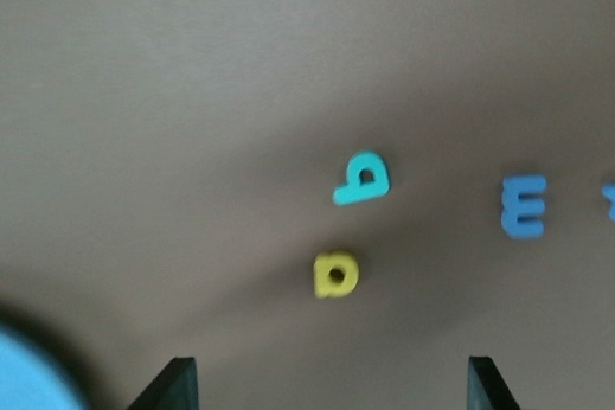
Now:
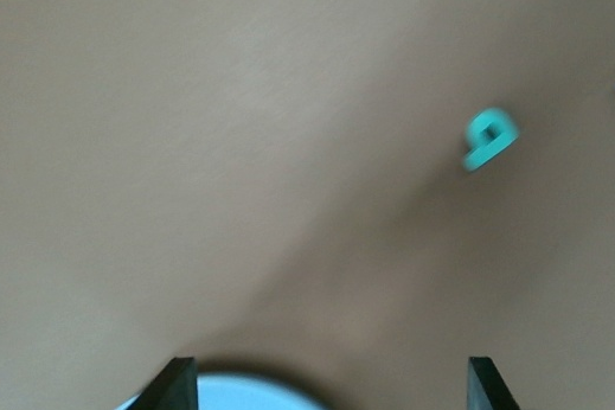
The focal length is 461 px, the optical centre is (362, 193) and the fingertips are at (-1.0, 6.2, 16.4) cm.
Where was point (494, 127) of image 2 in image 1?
[369, 172]
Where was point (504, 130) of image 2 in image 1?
[377, 180]
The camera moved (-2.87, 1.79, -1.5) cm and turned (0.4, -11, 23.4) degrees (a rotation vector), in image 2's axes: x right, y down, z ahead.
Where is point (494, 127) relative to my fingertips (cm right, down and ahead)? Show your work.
In image 1: (369, 172)
Lens distortion: small
Corrected for the turn = (369, 172) rotated by (-0.4, 11, -23.4) degrees = (448, 156)
Disparity in x = 448 - 494 = -46 px
Pixels from centre = 448 - 362 = 86 px
Depth = (focal length × move right - pixels from centre × move ahead) / disparity = (461 × (-2.87) - 86 × (-1.5)) / (-46) = (-1323.07 - (-129)) / (-46) = -1194.07 / (-46) = 26.0 cm
Right of the camera = (x - centre x) × depth / focal length = (494 - 362) × 26.0 / 461 = 7.4 cm
Down from the camera = (y - centre y) × depth / focal length = (127 - 193) × 26.0 / 461 = -3.7 cm
Offset = (right, down, depth) - fingertips = (7.4, -3.7, 26.0) - (-1.0, 6.2, 16.4) = (8.4, -9.9, 9.6) cm
Is that point where the fingertips would close? no
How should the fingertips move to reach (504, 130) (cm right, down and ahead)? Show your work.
In image 1: (377, 180)
Lens distortion: small
Corrected for the turn = (377, 180) rotated by (-0.4, 11, -23.4) degrees = (459, 160)
Disparity in x = 459 - 504 = -45 px
Pixels from centre = 459 - 362 = 97 px
Depth = (focal length × move right - pixels from centre × move ahead) / disparity = (461 × (-2.87) - 97 × (-1.5)) / (-45) = (-1323.07 - (-145.5)) / (-45) = -1177.57 / (-45) = 26.2 cm
Right of the camera = (x - centre x) × depth / focal length = (504 - 362) × 26.2 / 461 = 8.1 cm
Down from the camera = (y - centre y) × depth / focal length = (130 - 193) × 26.2 / 461 = -3.6 cm
Offset = (right, down, depth) - fingertips = (8.1, -3.6, 26.2) - (-1.0, 6.2, 16.4) = (9.1, -9.8, 9.8) cm
Is that point where the fingertips would close? no
